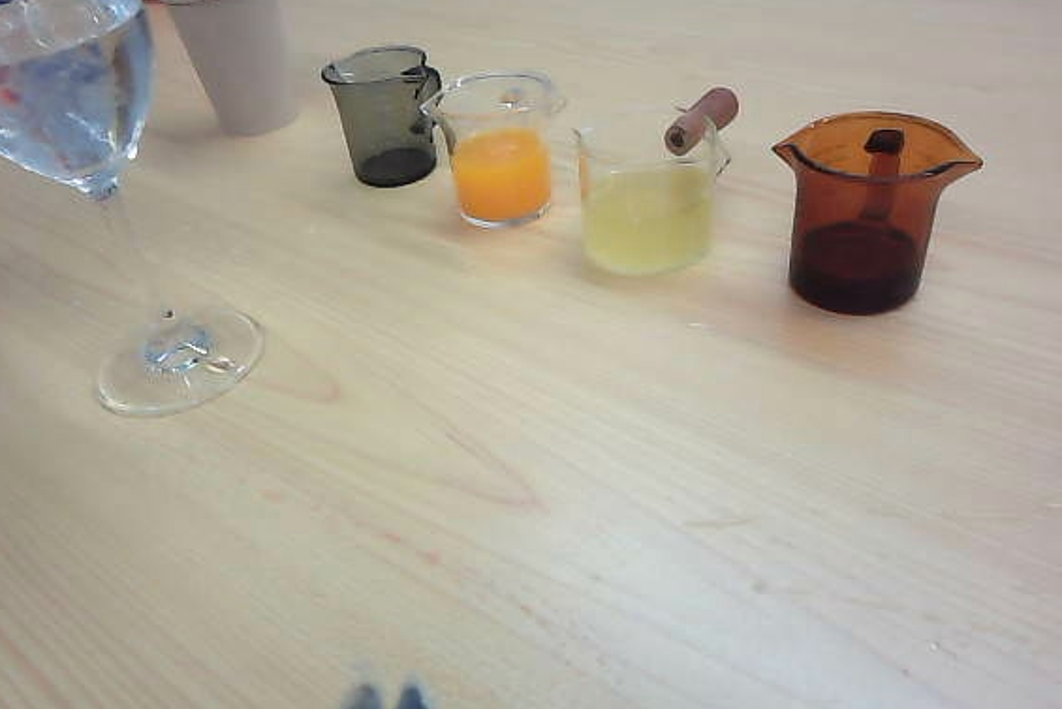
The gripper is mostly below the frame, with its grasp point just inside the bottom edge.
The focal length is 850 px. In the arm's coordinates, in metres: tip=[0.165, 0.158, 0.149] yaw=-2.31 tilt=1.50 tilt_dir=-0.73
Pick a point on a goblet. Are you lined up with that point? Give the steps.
Goblet: pixel (40, 68)
Going straight down, the gripper lands: below the picture
Offset right in the picture ≈ -0.134 m
Offset up in the picture ≈ 0.221 m
Picture right, in the arm's axes = (cos(yaw), sin(yaw)) = (cos(-2.31), sin(-2.31)) = (-0.674, -0.739)
Picture up, in the arm's axes = (-sin(yaw), cos(yaw)) = (0.739, -0.674)
Move = offset right × picture right + offset up × picture up = -0.134 × (-0.674, -0.739) + 0.221 × (0.739, -0.674) = (0.254, -0.050) m
Target = tip + move = (0.165, 0.158) + (0.254, -0.050) = (0.419, 0.108) m
Length of the move = √(0.254² + (-0.050)²) = 0.259 m
Lined up (within 0.02 m)? 0.259 ≥ 0.02, so no
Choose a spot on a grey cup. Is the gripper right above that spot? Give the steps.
Grey cup: pixel (386, 117)
Going straight down, the gripper lands: below the picture
Offset right in the picture ≈ -0.056 m
Offset up in the picture ≈ 0.398 m
Picture right, in the arm's axes = (cos(yaw), sin(yaw)) = (cos(-2.31), sin(-2.31)) = (-0.674, -0.739)
Picture up, in the arm's axes = (-sin(yaw), cos(yaw)) = (0.739, -0.674)
Move = offset right × picture right + offset up × picture up = -0.056 × (-0.674, -0.739) + 0.398 × (0.739, -0.674) = (0.332, -0.227) m
Target = tip + move = (0.165, 0.158) + (0.332, -0.227) = (0.497, -0.069) m
Length of the move = √(0.332² + (-0.227)²) = 0.402 m
Lined up (within 0.02 m)? 0.402 ≥ 0.02, so no
